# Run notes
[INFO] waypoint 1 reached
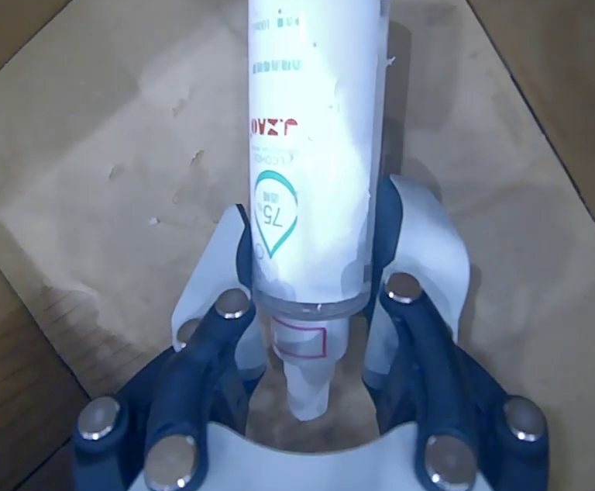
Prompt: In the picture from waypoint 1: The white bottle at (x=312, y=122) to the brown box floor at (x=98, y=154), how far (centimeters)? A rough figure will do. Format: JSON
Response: {"result_cm": 10}

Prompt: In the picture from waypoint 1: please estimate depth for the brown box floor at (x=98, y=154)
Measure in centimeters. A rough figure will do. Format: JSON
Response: {"result_cm": 15}

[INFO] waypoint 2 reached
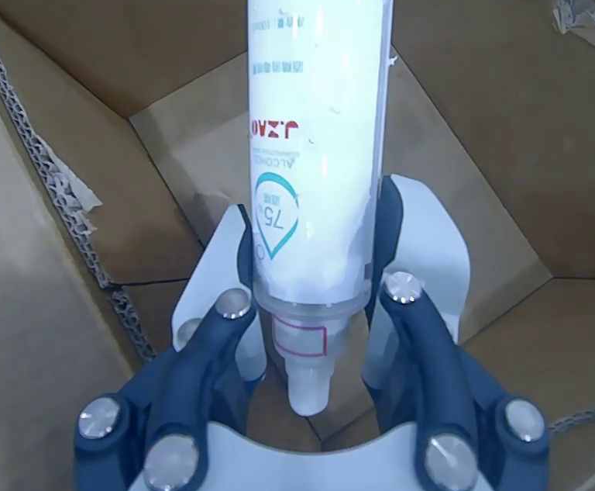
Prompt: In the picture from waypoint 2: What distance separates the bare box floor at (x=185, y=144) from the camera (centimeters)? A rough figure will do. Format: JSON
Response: {"result_cm": 29}

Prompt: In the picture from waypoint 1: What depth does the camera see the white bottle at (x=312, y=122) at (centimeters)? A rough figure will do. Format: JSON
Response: {"result_cm": 9}

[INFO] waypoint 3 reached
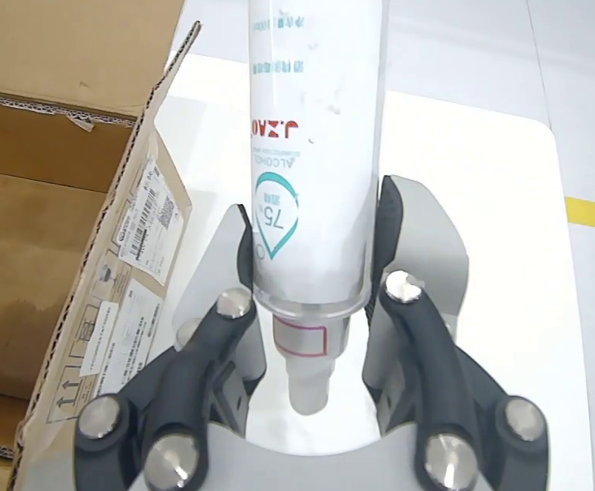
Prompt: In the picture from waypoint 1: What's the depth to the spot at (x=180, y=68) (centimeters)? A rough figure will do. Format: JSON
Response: {"result_cm": 13}

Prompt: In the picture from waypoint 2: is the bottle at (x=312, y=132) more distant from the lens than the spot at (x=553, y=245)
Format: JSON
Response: {"result": false}

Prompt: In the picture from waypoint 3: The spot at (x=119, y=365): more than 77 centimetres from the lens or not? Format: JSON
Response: {"result": false}

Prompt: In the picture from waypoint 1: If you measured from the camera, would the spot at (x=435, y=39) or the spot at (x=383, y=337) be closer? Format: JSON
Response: {"result": "spot at (x=383, y=337)"}

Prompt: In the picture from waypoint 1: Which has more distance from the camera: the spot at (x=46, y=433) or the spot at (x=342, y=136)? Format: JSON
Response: {"result": "spot at (x=46, y=433)"}

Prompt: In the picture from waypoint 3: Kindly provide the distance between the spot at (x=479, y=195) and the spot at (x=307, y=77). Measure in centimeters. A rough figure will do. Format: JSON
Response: {"result_cm": 44}

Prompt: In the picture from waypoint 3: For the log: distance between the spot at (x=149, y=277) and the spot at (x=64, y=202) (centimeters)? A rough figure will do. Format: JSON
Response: {"result_cm": 16}

